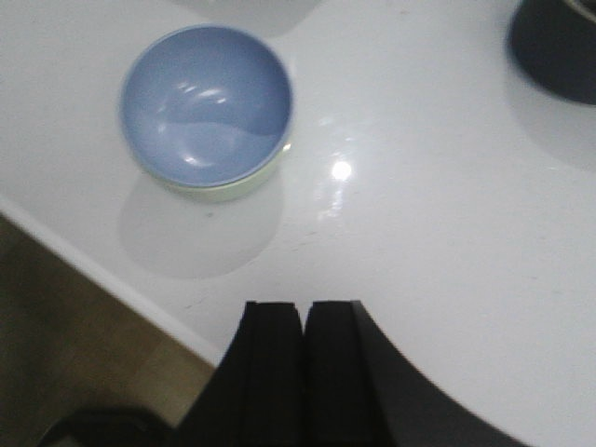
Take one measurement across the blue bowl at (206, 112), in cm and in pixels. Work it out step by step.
Real size ≈ 13.3 cm
Opposite edges: (121, 106), (291, 106)
Apparent size = 291 - 121 = 170 px
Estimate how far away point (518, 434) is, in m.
0.319
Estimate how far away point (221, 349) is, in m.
0.346
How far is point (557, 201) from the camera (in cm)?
40.3
